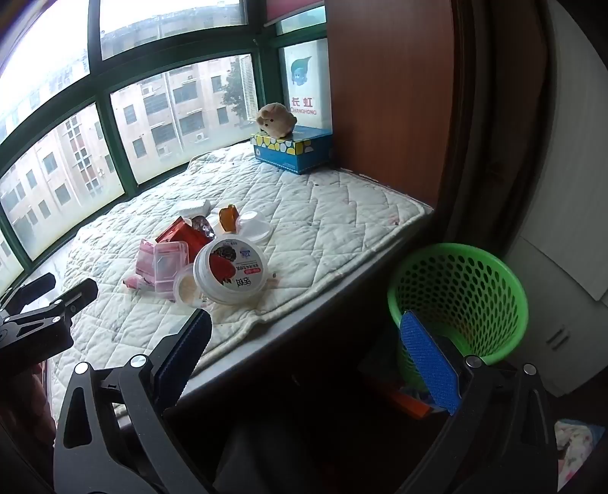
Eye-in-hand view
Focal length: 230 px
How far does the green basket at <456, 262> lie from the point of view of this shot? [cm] About 41.9 cm.
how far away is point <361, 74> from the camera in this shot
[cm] About 38.2 cm.
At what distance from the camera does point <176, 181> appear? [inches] About 26.5 in.
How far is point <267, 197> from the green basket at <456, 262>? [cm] About 43.3 cm.
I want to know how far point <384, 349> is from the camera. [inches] About 20.0 in.
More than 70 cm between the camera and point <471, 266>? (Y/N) N.
